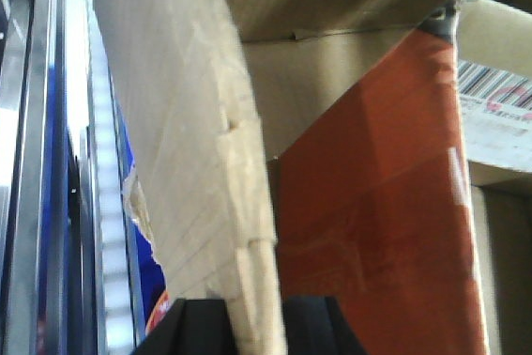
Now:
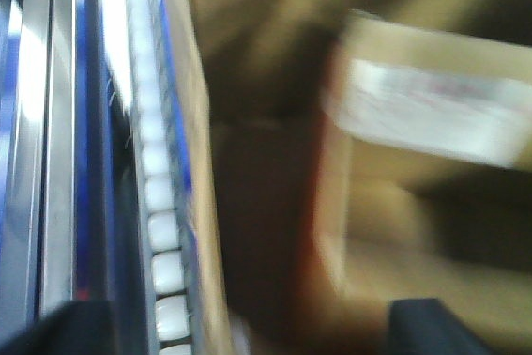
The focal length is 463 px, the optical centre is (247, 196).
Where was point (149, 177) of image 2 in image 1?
[104, 244]
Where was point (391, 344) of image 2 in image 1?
on the gripper
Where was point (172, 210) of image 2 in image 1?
[122, 271]
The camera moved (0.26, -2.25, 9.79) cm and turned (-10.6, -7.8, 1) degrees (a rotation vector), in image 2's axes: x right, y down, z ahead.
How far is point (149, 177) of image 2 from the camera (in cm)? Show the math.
Match in image 1: (104, 244)
Lens distortion: small
With the camera's turn undone = (104, 244) rotated by (10.6, 7.8, -1) degrees = (171, 160)
Disparity in x = 171 - 149 = 22 px
Pixels from centre = 171 - 247 = -76 px
Depth = (focal length × move right - pixels from centre × move ahead) / disparity = (463 × 0.26 - (-76) × 9.79) / 22 = (120.38 - (-744.04)) / 22 = 864.42 / 22 = 39.3 cm
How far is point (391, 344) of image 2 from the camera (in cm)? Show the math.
Match in image 1: it moves with the camera, so can't triangulate
Depth ≈ 9.9 cm
